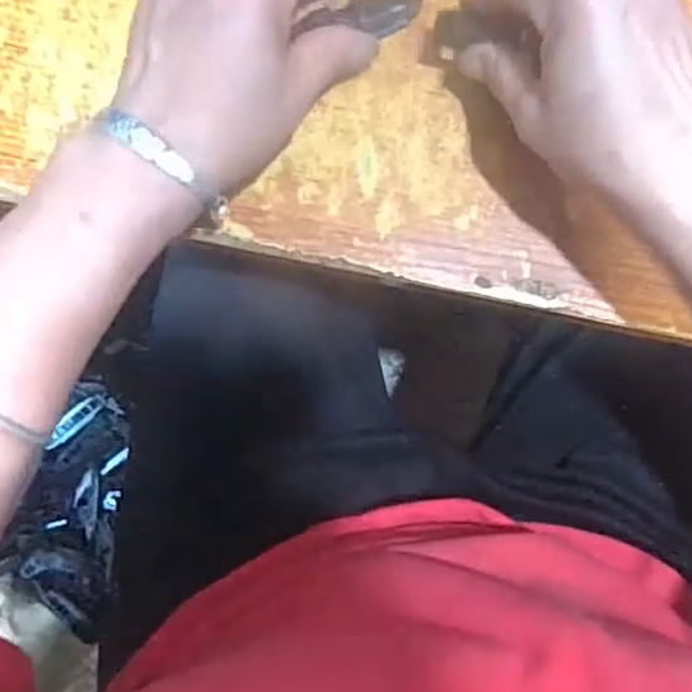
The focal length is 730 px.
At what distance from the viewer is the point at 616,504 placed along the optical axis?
443 mm

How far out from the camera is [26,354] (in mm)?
287

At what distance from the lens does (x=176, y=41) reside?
0.951 feet

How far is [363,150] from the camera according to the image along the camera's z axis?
365 mm

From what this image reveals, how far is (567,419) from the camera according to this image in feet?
1.50

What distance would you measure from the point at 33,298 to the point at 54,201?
0.04m

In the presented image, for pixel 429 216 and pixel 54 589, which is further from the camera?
pixel 54 589

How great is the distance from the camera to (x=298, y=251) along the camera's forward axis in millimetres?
363

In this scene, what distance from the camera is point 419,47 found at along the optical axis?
1.202ft

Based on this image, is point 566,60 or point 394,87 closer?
point 566,60

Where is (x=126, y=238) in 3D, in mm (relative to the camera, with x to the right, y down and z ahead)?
(-83, -41, 296)

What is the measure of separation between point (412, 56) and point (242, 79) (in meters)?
0.11

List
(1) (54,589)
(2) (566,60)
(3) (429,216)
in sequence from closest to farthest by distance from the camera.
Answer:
(2) (566,60), (3) (429,216), (1) (54,589)

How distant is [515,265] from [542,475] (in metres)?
0.17

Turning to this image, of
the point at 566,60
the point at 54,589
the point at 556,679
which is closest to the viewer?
the point at 556,679

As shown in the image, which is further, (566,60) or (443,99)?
(443,99)

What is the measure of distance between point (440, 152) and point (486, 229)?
4.5 centimetres

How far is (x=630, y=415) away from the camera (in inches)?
17.35

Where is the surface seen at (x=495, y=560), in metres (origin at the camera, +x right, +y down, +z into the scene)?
(0.081, 0.114, 0.379)

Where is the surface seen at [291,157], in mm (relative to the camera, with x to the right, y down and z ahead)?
(-24, -92, 365)

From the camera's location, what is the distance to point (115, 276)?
0.30 meters

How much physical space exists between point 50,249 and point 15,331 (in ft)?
0.11

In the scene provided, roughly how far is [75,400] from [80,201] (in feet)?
1.88
